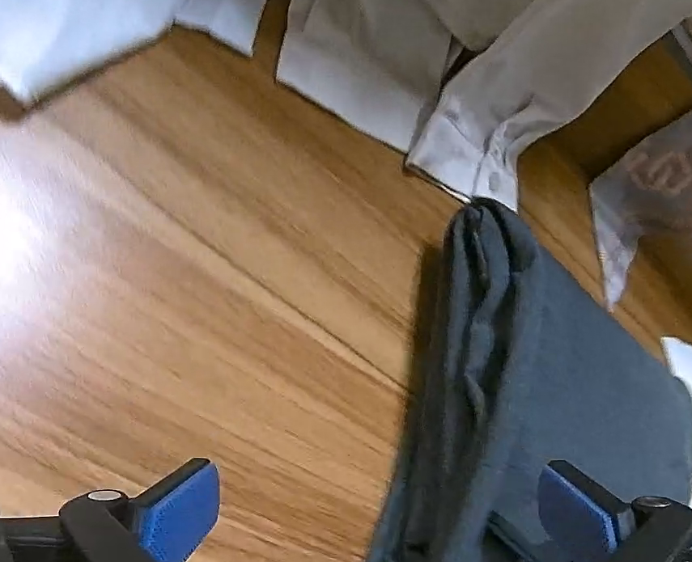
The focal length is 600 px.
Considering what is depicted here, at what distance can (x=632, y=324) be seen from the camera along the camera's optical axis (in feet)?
1.590

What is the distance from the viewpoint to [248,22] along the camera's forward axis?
0.287 m

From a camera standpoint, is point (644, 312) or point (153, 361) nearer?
point (153, 361)

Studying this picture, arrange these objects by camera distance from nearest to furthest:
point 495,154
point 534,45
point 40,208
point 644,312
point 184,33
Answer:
point 40,208 → point 184,33 → point 534,45 → point 495,154 → point 644,312

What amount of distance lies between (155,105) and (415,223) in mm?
153

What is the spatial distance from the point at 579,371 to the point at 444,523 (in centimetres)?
11.8

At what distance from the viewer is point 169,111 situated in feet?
0.817

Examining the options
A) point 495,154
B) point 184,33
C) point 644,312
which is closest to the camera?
point 184,33

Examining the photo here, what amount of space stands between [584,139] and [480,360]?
0.286 metres

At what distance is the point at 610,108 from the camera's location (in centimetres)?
43.6

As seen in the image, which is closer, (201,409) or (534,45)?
(201,409)

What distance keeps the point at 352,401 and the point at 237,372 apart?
0.059 m

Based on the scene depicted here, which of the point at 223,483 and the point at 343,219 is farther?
the point at 343,219

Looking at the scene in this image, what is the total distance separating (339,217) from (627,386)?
0.645 ft

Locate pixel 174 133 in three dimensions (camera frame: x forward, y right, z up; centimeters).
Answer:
(24.8, -7.3, 6.3)

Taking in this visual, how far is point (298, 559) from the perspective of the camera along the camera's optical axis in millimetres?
233

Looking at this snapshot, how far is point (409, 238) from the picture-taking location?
324 mm

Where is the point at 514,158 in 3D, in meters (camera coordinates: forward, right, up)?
(0.404, 0.115, 0.085)

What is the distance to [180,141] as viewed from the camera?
9.78 inches

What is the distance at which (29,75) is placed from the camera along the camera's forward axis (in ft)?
0.645

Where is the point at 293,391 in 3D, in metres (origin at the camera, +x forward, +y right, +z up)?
(0.253, -0.022, -0.046)

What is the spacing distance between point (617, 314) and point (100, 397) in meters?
0.408

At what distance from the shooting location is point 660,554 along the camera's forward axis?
0.235 feet
